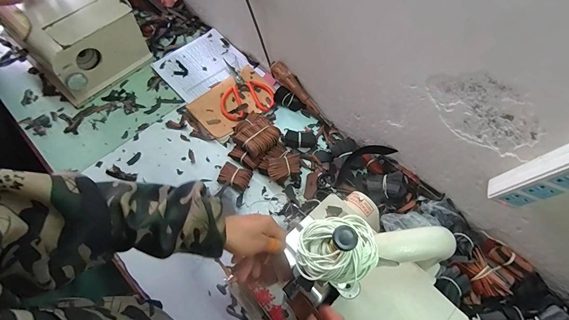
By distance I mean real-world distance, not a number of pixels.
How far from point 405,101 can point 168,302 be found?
1.871ft

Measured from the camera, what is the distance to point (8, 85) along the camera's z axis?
0.777 meters

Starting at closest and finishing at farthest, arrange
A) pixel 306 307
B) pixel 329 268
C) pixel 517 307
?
pixel 329 268
pixel 306 307
pixel 517 307

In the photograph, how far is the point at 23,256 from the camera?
0.312m

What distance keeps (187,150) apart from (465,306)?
644mm

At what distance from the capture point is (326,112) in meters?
0.747

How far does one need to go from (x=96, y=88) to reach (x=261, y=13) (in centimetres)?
44.7

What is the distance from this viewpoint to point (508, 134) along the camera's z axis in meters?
0.436

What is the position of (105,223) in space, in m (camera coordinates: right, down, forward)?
(-0.199, 0.071, 0.343)

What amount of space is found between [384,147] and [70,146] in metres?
0.703

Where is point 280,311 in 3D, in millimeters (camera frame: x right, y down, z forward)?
(-6, 221, 451)

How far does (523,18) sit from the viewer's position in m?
0.355

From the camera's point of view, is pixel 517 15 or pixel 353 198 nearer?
pixel 517 15

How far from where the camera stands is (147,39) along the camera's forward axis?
2.767ft

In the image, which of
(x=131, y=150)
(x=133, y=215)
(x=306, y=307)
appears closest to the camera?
(x=133, y=215)

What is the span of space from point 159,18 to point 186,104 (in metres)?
0.308

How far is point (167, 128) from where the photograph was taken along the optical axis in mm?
734

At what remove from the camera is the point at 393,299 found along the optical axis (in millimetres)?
456

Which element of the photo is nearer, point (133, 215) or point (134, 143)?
point (133, 215)

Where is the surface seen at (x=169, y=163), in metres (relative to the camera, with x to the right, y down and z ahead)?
(-0.259, 0.009, 0.696)

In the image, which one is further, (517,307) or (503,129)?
(517,307)

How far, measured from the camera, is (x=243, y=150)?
2.243ft

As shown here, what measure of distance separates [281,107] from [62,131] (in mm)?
517
